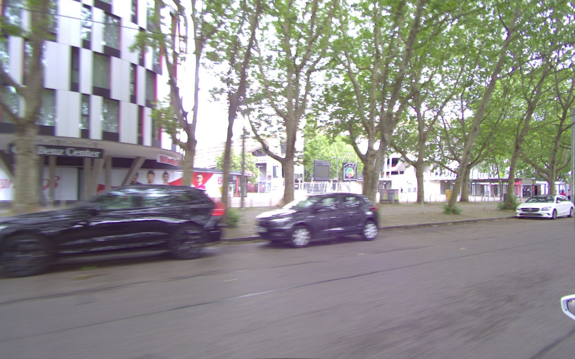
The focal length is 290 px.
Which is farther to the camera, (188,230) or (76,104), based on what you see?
(76,104)

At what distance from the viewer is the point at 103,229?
5.84 metres

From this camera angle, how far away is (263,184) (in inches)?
3024

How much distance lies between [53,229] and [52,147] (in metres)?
19.1

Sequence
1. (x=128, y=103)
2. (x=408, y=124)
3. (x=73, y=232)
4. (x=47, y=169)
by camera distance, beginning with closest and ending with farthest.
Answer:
(x=73, y=232), (x=128, y=103), (x=47, y=169), (x=408, y=124)

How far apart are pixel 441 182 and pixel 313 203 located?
6508cm

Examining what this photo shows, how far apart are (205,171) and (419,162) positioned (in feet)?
83.2

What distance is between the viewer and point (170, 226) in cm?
654

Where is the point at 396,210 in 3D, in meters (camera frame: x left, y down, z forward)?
(-6.71, 1.72, 18.46)

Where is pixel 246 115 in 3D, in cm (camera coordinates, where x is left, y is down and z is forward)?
(340, -504, 2340)

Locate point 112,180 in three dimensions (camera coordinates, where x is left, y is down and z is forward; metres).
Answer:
(18.44, -0.09, 30.68)

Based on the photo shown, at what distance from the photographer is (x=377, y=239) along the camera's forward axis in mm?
8785

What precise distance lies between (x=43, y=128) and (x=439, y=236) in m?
23.7

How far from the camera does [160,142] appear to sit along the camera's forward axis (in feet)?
83.3

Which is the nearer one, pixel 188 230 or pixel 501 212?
pixel 188 230

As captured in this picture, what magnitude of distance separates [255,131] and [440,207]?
14.8 meters

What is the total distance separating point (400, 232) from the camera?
34.9 ft

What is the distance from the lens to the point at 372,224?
949 cm

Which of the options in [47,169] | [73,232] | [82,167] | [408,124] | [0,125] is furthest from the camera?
[408,124]

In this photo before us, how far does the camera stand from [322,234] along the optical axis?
340 inches

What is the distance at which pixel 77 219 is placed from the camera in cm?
572

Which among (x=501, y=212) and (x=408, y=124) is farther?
(x=408, y=124)

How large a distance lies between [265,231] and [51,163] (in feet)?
85.2
